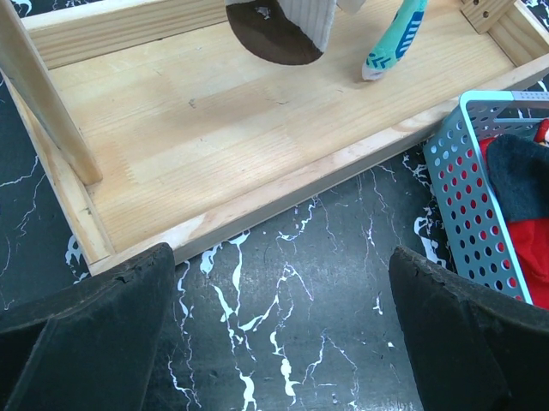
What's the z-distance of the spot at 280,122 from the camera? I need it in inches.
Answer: The spot at 280,122 sits about 15.0 in away.
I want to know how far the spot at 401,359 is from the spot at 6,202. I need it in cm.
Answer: Estimated: 36.4 cm.
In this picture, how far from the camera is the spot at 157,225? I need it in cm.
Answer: The depth is 32.1 cm.
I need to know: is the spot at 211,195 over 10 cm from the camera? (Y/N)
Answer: Y
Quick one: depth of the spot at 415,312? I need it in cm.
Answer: The depth is 11.8 cm.
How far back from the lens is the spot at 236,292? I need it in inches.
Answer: Maybe 12.6 in.
